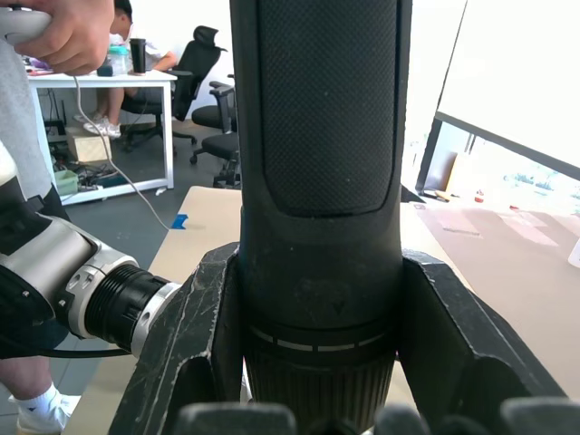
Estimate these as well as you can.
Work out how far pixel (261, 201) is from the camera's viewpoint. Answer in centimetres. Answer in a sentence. Relative to the camera, pixel (261, 201) sits at a depth of 6.7 centimetres.
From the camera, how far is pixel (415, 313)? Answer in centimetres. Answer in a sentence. The distance between the camera and pixel (415, 313) comes out to 7.4 centimetres.
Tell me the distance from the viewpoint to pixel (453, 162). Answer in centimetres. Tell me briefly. Pixel (453, 162) appears at a camera distance of 156.3 centimetres.
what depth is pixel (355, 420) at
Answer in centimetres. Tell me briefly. Pixel (355, 420) lies at roughly 8.2 centimetres from the camera.
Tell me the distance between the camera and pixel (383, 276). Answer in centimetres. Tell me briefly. The distance between the lens and pixel (383, 276) is 7.3 centimetres.
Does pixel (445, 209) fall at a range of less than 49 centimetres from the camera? Nope.
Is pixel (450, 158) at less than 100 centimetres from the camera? Nope.
